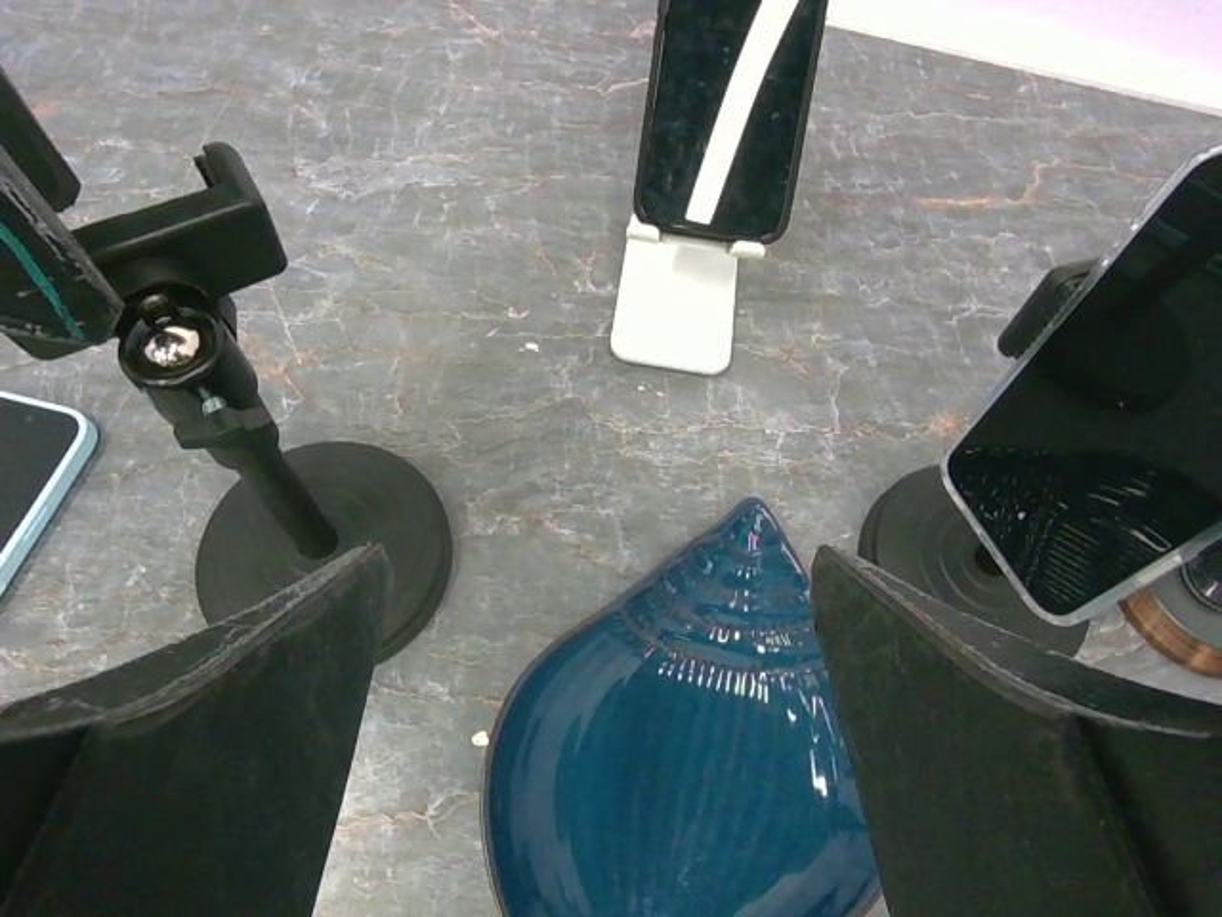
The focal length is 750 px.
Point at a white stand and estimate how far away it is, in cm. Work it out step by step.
Pixel: (673, 323)
Edges: (618, 286), (734, 311)
Apparent size = √((734 − 618)² + (311 − 286)²) = 119 px
Actual size ≈ 6.7 cm
Distance = focal length × actual size ÷ apparent size = 750 × 6.7 ÷ 119 = 42.2 cm
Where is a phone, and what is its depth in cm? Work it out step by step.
Pixel: (736, 62)
Edges: (647, 101), (803, 125)
Apparent size = √((803 − 647)² + (125 − 101)²) = 158 px
Actual size ≈ 7.3 cm
Distance = focal length × actual size ÷ apparent size = 750 × 7.3 ÷ 158 = 34.7 cm
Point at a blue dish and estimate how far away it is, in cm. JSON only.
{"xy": [669, 778], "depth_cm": 30.0}
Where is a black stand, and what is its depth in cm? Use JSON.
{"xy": [172, 258], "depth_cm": 19.4}
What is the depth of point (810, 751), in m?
0.301
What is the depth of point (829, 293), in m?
0.444
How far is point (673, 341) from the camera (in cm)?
40.9
